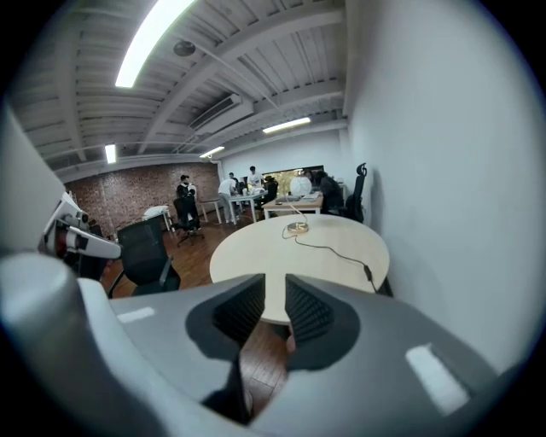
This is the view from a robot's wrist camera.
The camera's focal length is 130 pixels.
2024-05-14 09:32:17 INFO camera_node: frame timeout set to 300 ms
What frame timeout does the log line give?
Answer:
The log line gives a frame timeout of 300 ms.
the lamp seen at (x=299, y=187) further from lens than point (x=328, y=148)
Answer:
No
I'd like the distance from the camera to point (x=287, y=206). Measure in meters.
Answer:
1.59 m
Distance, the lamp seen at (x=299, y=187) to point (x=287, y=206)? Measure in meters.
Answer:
0.87 m
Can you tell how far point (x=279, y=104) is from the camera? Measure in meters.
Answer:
2.21 m
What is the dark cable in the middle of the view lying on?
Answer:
The dark cable is lying on the pale table.
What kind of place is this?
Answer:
An open office or workshop
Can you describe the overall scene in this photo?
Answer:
This is a wide fisheye view of an indoor workspace with a brick wall, a white wall and bright ceiling lights. A gripper with two dark ridged fingers is in the foreground, facing a pale round-edged table. Several people are gathered around desks in the background.
